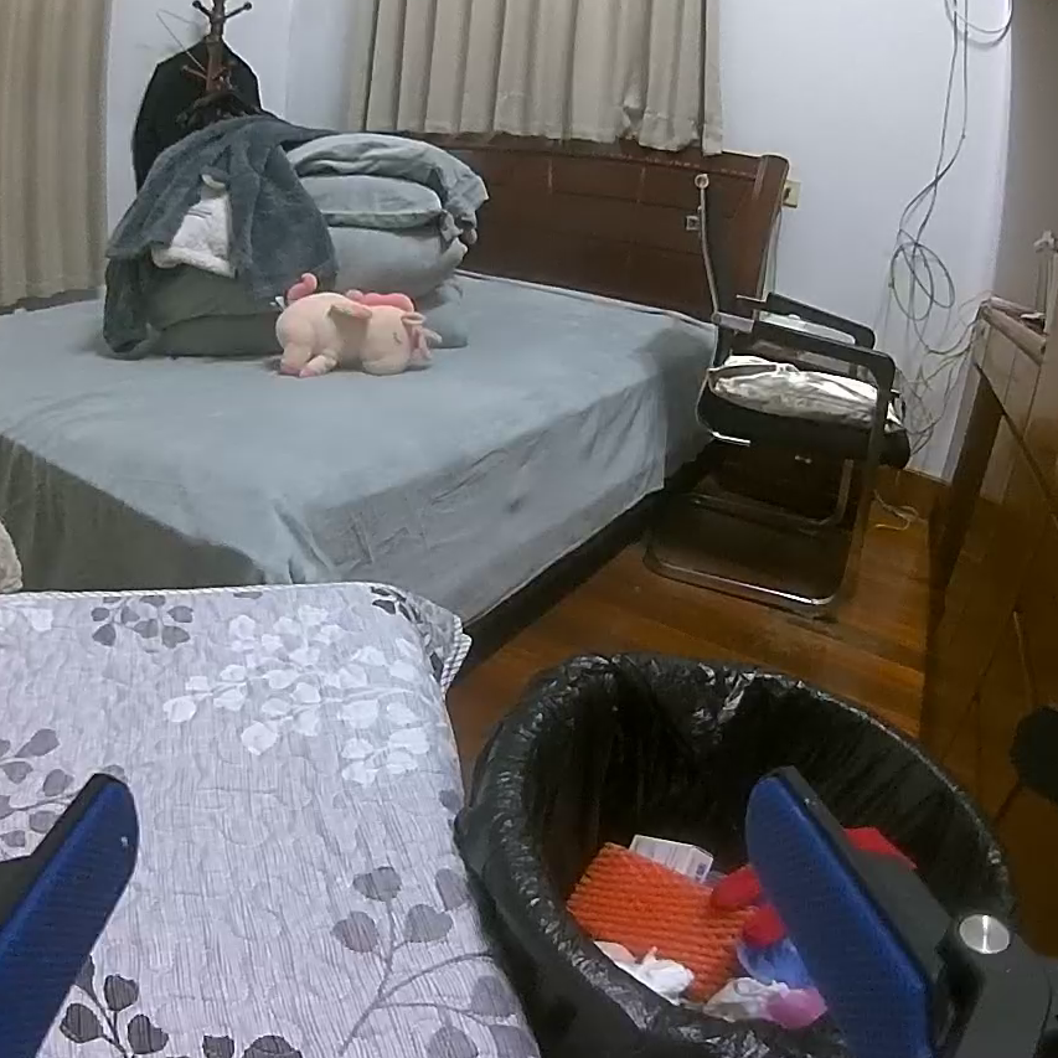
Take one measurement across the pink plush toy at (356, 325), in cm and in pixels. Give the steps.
Actual span ≈ 27.9 cm
Endpoints: (277, 325), (423, 325)
Span in the image = 423 - 277 = 146 px
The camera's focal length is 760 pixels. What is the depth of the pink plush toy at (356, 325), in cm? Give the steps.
Depth = focal length * actual span / span in the image = 760 * 27.9 / 146 = 145.2 cm
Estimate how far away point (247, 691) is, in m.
0.50
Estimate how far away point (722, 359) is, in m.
1.52
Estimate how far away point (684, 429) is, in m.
1.90
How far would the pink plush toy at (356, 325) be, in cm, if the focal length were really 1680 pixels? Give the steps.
Depth = focal length * actual span / span in the image = 1680 * 27.9 / 146 = 321.0 cm
